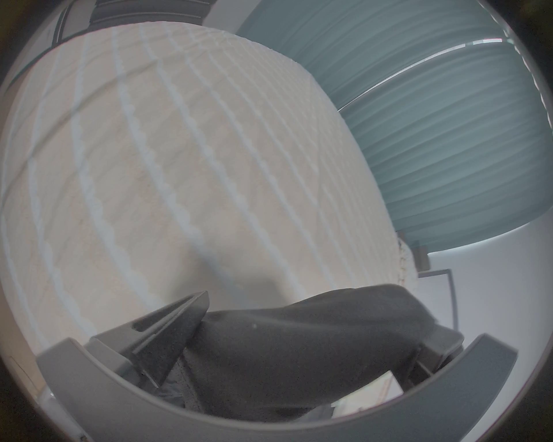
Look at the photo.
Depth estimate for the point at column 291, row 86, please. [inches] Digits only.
17.7

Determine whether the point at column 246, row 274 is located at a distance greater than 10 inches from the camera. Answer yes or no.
no

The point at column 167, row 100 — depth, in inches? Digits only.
6.0

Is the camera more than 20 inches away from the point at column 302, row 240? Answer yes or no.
no

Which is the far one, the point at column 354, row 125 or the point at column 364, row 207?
point at column 354, row 125

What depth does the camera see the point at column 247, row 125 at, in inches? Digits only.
9.6

